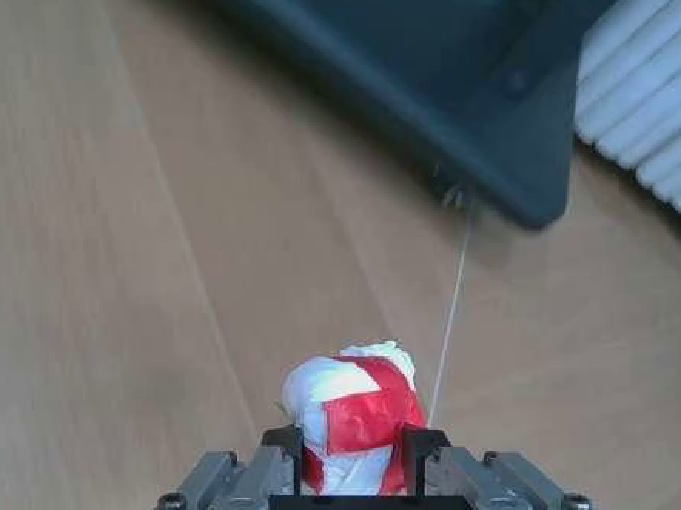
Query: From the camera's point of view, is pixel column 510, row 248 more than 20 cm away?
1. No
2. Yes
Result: 2
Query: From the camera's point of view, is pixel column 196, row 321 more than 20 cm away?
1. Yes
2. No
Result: 1
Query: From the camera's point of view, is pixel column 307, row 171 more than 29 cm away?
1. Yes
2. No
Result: 1
